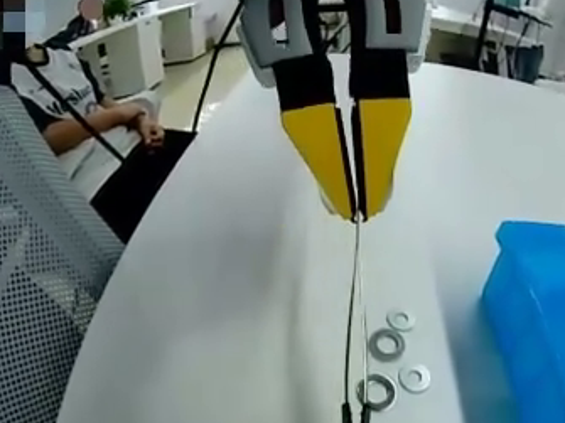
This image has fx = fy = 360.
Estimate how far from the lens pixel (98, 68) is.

Roughly 309.9 cm.

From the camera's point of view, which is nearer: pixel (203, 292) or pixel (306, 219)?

Closer: pixel (203, 292)

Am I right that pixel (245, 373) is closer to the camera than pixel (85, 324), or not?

Yes

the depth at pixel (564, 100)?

The depth is 56.5 cm.

